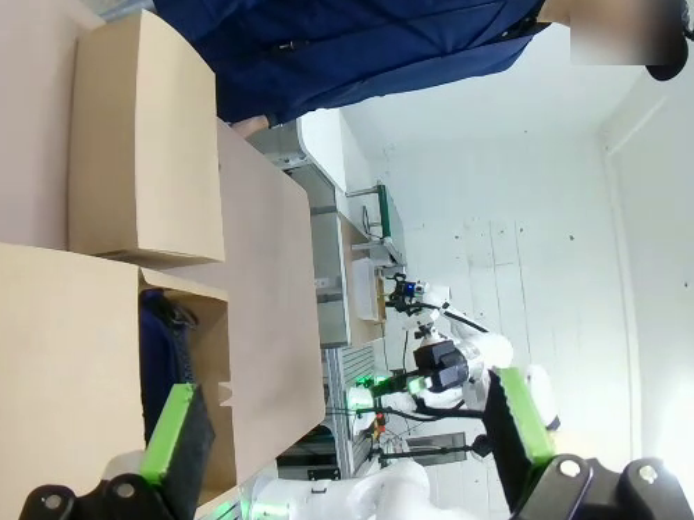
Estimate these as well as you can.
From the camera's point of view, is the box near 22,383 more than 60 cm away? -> Nope.
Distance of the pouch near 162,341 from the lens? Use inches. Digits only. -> 17.5
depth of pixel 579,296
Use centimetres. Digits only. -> 350.7
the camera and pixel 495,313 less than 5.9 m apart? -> Yep.
